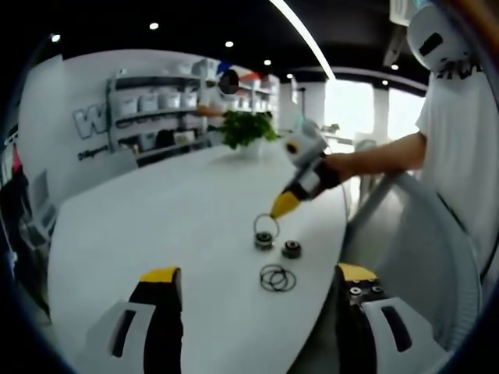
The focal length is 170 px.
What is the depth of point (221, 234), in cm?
36.1
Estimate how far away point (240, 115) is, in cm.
91.7
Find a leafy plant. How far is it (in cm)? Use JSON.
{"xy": [243, 128], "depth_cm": 88.5}
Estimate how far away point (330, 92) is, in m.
4.116
